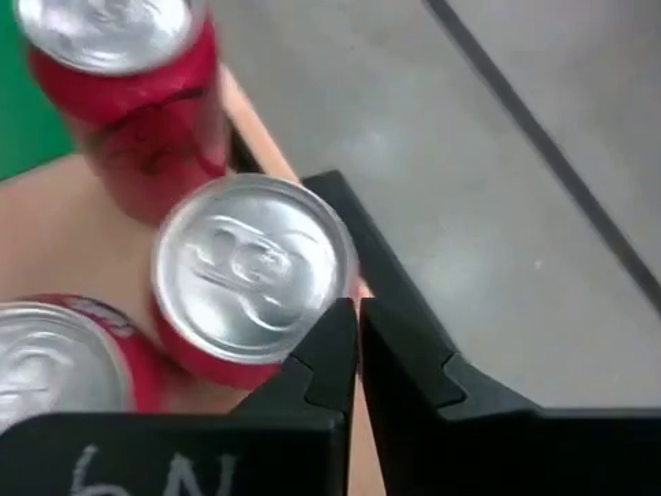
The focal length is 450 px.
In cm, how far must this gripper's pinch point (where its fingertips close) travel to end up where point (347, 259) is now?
2.3

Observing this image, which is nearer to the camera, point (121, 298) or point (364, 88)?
point (121, 298)

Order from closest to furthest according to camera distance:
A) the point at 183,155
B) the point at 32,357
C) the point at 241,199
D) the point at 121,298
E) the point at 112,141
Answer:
the point at 32,357 → the point at 241,199 → the point at 112,141 → the point at 183,155 → the point at 121,298

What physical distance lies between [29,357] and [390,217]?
1.181 metres

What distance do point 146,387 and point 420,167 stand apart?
1.283 m

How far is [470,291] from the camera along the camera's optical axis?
122.5 centimetres

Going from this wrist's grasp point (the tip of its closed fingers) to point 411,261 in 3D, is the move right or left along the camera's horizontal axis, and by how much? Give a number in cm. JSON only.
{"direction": "right", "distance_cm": 20.9}

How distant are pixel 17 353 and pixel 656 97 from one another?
2.015 metres

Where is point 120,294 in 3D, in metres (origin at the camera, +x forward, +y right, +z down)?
(0.229, -0.108, 0.024)

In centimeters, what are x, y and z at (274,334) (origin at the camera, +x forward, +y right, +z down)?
(11.6, -1.5, 2.2)

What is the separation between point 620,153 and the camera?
1.486 m

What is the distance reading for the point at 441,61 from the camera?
1.480 metres

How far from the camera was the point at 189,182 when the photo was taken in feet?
0.665

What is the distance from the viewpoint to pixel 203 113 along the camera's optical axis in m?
0.168

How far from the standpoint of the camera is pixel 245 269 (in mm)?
121

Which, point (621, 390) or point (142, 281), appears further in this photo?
point (621, 390)

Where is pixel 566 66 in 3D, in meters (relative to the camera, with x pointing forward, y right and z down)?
(1.570, 0.828, -0.635)

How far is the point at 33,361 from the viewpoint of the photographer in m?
0.106

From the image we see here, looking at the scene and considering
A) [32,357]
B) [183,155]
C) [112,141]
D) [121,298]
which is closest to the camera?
[32,357]

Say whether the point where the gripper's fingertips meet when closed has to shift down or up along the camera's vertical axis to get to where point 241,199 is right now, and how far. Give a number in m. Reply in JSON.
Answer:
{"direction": "up", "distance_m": 0.032}

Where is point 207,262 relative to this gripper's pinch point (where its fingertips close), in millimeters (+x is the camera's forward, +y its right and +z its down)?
(11, -42, -14)

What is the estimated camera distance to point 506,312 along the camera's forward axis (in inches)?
48.24

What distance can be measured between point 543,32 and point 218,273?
185.4 centimetres

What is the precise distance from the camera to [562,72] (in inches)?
61.39

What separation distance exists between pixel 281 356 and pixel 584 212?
150.5cm

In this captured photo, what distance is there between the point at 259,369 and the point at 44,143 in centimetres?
26.6

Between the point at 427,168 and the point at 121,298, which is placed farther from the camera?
the point at 427,168
